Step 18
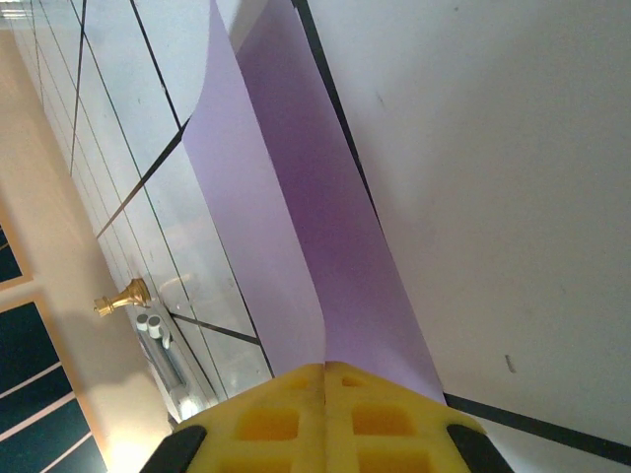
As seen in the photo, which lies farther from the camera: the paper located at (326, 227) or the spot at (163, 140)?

spot at (163, 140)

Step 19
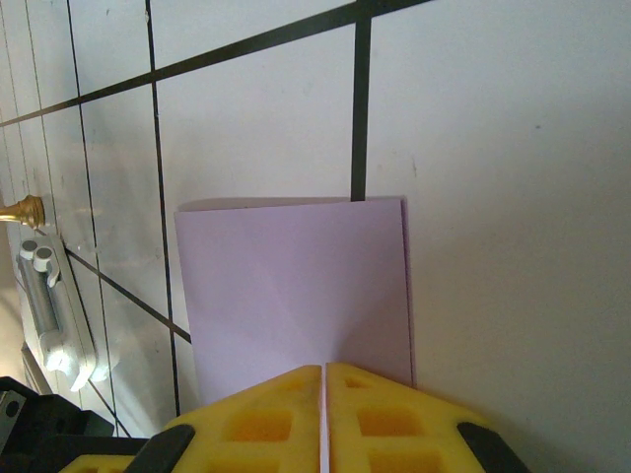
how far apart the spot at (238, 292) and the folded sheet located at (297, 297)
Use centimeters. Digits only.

2.8

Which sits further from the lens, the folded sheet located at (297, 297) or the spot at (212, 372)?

spot at (212, 372)

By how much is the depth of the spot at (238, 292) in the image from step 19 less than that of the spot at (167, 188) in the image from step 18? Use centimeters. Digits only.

9.0

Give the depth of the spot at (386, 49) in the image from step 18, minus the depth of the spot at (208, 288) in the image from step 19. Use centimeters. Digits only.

-6.3

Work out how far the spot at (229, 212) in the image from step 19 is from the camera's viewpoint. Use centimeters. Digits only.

11.9

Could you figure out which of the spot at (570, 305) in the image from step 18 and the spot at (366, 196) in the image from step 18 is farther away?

spot at (366, 196) in the image from step 18

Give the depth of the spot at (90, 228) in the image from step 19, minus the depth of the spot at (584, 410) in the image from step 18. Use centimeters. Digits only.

16.9

